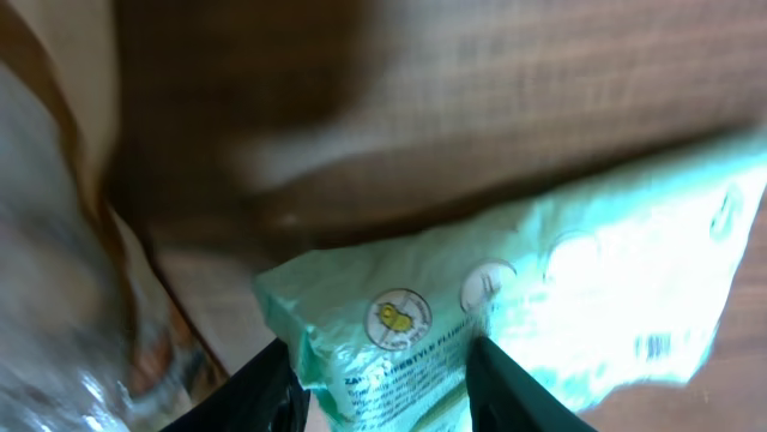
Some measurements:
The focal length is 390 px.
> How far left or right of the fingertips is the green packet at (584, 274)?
5.0 centimetres right.
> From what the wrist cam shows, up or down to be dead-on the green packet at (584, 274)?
Up.
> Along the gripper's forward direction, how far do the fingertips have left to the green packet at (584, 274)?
1.0 centimetres.
